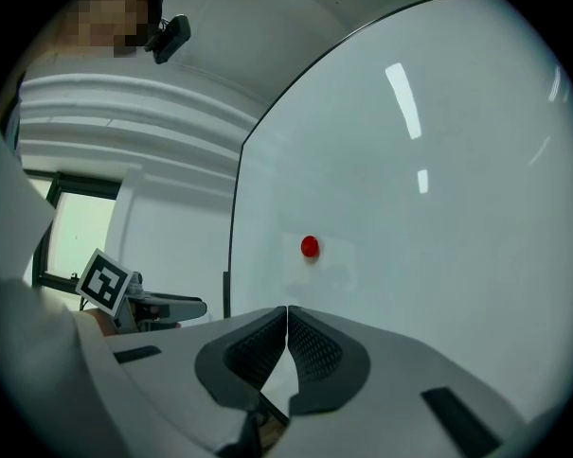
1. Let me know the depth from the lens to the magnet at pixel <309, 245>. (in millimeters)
187mm
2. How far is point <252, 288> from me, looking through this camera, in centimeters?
31.5cm
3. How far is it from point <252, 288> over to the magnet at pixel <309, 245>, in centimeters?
20.5cm
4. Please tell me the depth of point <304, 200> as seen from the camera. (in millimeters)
223mm
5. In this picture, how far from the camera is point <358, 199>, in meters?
0.152m
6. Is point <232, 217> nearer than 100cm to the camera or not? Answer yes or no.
yes
